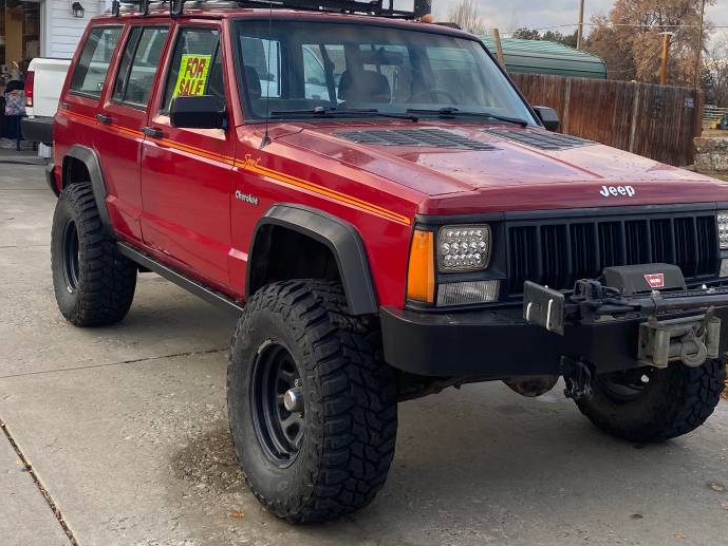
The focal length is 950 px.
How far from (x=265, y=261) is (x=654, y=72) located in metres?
59.4

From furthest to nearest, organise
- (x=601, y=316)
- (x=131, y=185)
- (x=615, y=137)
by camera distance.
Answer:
(x=615, y=137)
(x=131, y=185)
(x=601, y=316)

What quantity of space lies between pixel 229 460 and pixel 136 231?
1612 millimetres

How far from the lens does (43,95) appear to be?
11.6 meters

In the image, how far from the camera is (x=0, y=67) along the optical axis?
19.5 metres

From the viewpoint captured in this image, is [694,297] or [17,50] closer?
[694,297]

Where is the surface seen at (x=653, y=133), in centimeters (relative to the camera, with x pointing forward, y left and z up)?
(1775, -556, 267)

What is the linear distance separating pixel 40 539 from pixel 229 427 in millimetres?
921

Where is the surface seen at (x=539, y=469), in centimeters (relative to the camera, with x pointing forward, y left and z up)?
(427, -78, -87)

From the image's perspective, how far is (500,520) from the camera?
3.77 m

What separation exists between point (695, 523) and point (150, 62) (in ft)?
11.7

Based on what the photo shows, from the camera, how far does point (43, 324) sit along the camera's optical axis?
613 centimetres

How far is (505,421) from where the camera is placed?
4.85m

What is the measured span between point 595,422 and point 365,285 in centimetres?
194

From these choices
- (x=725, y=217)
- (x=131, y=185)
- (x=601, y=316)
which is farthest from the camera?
(x=131, y=185)

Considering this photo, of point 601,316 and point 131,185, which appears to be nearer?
point 601,316

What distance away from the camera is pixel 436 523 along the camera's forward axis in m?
3.73

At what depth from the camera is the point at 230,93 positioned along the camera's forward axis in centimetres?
427

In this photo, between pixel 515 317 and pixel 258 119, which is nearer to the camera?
pixel 515 317

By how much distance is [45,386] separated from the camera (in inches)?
198

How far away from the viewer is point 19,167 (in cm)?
1410

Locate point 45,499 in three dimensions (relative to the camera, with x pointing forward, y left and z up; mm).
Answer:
(3811, 1210, -857)

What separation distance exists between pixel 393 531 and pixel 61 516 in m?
1.22
